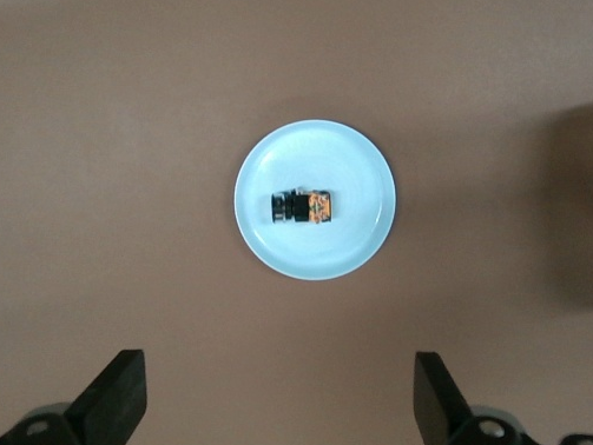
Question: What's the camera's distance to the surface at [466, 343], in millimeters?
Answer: 577 mm.

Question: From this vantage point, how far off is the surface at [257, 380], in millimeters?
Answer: Its depth is about 587 mm.

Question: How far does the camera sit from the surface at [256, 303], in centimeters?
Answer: I'd say 57 cm.

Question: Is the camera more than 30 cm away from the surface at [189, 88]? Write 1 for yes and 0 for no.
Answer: 1

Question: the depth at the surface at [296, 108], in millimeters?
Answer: Roughly 526 mm from the viewpoint.

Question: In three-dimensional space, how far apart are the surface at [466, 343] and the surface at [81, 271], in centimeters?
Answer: I'd say 48 cm.

